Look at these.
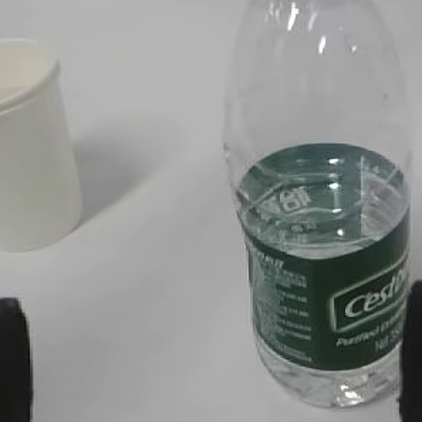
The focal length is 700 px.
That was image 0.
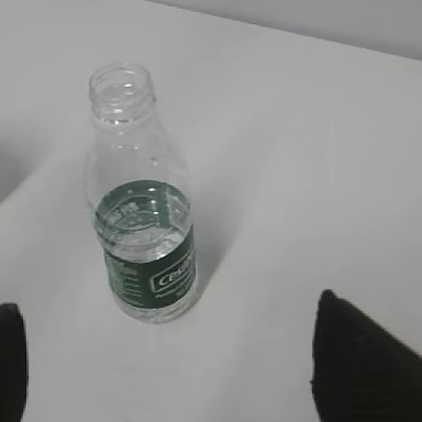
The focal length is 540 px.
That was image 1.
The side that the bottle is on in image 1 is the left.
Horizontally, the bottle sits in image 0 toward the right.
